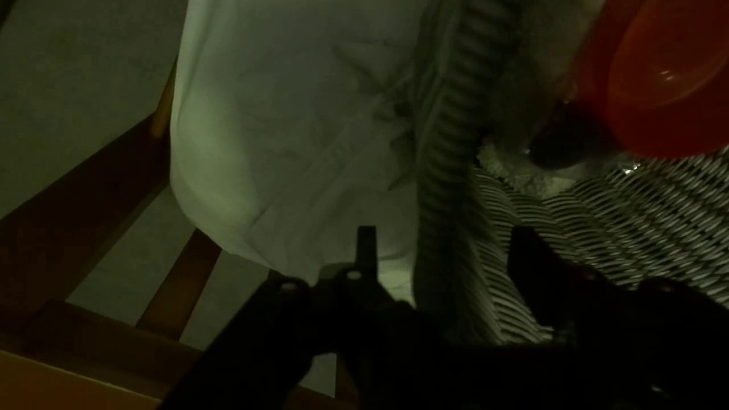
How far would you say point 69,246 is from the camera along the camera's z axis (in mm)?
374

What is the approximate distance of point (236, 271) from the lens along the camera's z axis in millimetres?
1318

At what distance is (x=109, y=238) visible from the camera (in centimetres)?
41.6

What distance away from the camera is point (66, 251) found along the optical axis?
0.369 m

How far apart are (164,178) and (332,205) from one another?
0.295 meters

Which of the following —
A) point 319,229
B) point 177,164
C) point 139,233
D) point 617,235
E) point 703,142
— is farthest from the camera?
point 139,233

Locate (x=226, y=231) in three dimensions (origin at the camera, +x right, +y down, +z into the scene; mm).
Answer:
(-142, 25, 419)

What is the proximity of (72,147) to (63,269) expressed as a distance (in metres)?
0.967

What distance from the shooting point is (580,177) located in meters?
0.297

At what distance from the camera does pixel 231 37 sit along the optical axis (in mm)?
342

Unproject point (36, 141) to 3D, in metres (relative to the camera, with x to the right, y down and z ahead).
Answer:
(-0.889, -0.174, 1.122)

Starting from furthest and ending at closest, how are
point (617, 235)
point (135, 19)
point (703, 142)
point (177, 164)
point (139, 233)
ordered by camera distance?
1. point (139, 233)
2. point (135, 19)
3. point (177, 164)
4. point (617, 235)
5. point (703, 142)

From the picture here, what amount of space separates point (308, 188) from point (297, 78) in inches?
3.50

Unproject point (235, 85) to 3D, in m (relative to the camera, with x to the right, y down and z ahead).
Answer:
(-0.110, -0.100, 0.347)

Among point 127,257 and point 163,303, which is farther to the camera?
point 127,257

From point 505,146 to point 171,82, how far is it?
0.428 m

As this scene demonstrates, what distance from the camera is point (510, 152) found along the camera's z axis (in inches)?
12.04

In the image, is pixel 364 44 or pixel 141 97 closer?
pixel 364 44

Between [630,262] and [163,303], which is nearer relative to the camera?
[630,262]

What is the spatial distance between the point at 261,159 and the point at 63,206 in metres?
0.201

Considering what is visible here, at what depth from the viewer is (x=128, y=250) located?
1.300 meters

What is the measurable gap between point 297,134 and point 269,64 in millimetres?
60

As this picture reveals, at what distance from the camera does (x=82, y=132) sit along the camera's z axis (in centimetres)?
111.1
